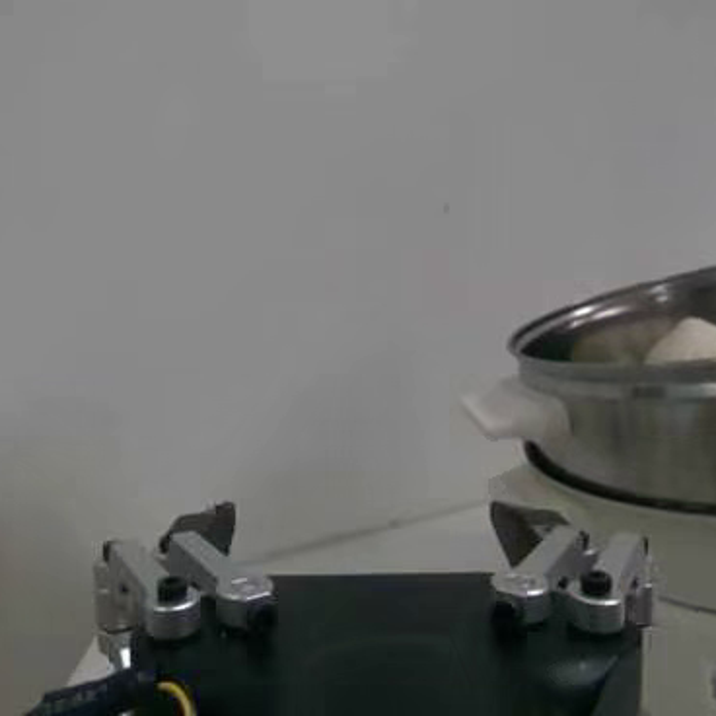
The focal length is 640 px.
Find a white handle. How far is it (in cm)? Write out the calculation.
Location: (512, 413)
Edges: (480, 429), (556, 399)
Apparent size = sqrt((556 - 480)^2 + (429 - 399)^2) = 82 px
Physical size ≈ 4.3 cm
Depth = focal length * physical size / apparent size = 640 * 4.3 / 82 = 33.6 cm
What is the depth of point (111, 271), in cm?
65.5
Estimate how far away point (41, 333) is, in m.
0.663
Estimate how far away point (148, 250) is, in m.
0.652
